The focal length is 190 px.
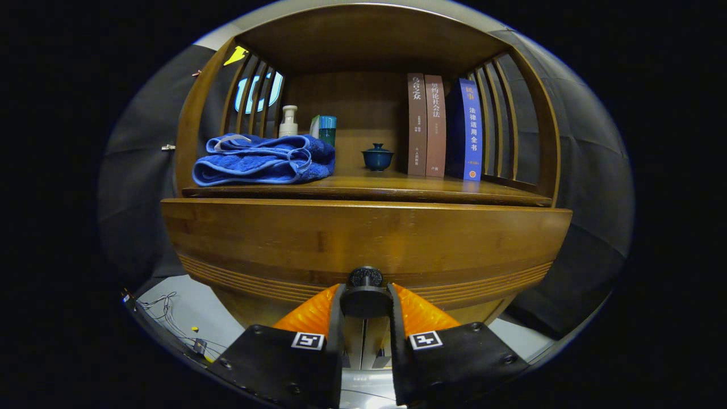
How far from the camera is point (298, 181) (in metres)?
0.18

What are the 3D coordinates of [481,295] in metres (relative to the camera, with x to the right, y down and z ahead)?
(0.121, 0.103, 0.153)

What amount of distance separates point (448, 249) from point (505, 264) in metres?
0.08

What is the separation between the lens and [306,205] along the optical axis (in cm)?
12.6

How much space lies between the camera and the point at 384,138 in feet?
1.55

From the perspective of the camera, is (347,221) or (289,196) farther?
(289,196)

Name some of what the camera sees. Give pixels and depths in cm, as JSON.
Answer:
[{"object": "wooden countertop", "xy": [369, 190], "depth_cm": 15.7}, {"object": "small dark blue lidded cup", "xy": [378, 157], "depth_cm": 37.9}, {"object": "white pump bottle", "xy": [288, 121], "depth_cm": 34.8}, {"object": "teal box", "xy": [325, 129], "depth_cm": 35.3}, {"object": "folded blue towel", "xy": [264, 160], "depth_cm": 17.1}]

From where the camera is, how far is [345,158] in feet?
1.61

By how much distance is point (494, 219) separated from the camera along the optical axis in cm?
13.1

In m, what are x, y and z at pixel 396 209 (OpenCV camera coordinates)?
(0.019, -0.002, 0.128)

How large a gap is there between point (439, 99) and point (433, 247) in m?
0.35

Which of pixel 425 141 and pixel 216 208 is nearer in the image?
pixel 216 208

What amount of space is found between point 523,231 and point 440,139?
0.27m

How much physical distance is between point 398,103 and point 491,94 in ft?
0.87

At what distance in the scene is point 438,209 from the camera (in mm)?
128

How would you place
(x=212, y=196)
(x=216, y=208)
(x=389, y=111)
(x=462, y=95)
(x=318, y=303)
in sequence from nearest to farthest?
(x=318, y=303)
(x=216, y=208)
(x=212, y=196)
(x=462, y=95)
(x=389, y=111)

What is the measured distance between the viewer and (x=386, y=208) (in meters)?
0.13

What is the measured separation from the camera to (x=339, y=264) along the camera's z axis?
0.14 metres
